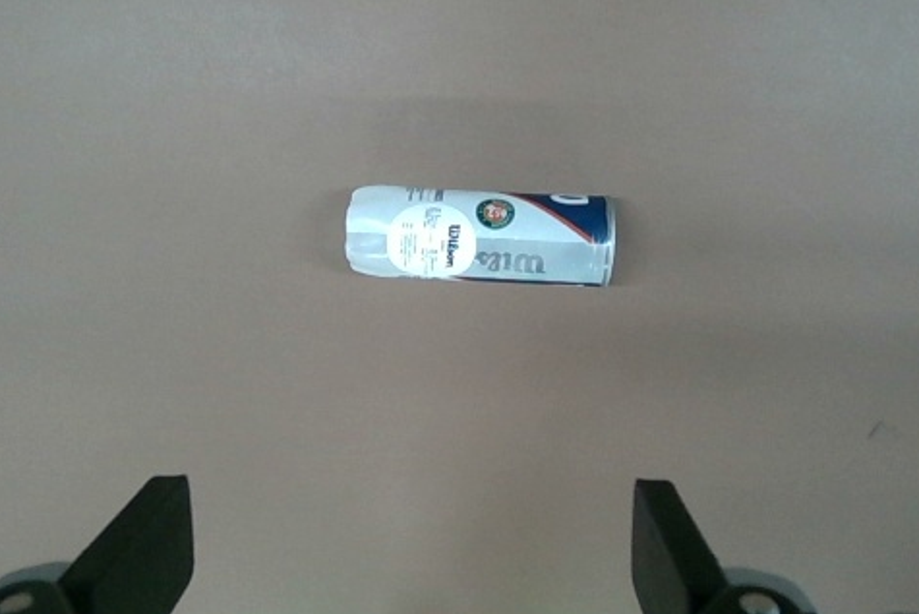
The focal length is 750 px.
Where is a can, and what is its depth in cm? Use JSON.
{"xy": [442, 233], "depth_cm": 57.5}
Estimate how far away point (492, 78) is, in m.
0.635
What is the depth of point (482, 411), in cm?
68.1
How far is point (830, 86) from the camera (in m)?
0.628
